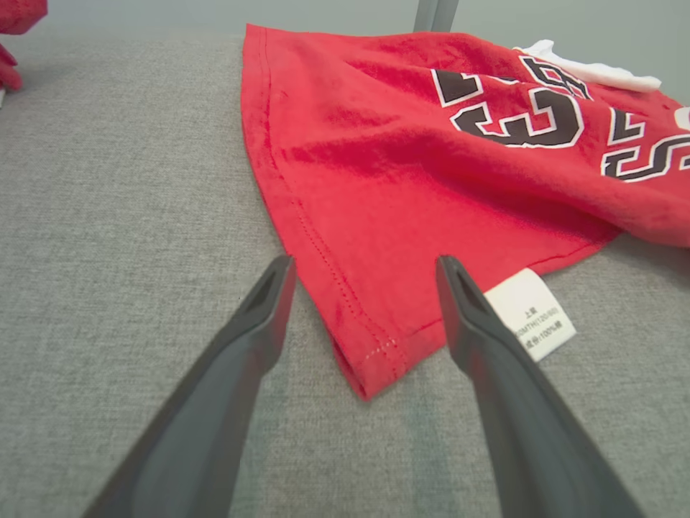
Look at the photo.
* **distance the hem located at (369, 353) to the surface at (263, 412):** 38 millimetres.
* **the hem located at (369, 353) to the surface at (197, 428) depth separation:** 53 millimetres.
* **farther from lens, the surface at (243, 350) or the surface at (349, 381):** The surface at (349, 381).
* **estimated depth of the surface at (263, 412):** 111 millimetres.
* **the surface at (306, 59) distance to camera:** 247 millimetres.
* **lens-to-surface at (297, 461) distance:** 105 millimetres.
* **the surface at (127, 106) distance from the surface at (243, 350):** 194 millimetres.
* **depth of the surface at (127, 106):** 200 millimetres.
